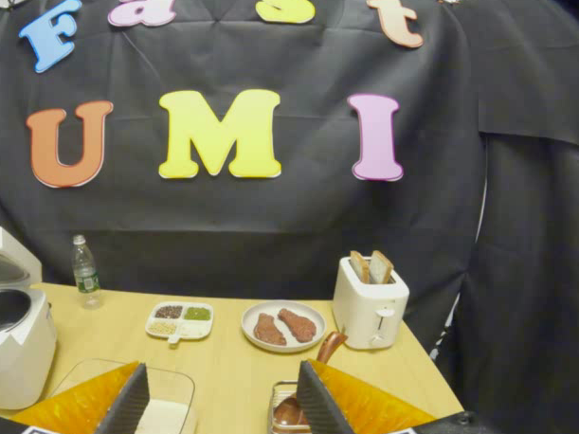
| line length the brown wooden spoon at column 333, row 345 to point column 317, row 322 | 31.2 centimetres |
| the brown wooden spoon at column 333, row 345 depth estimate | 40.9 centimetres |
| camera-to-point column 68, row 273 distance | 80.3 centimetres |
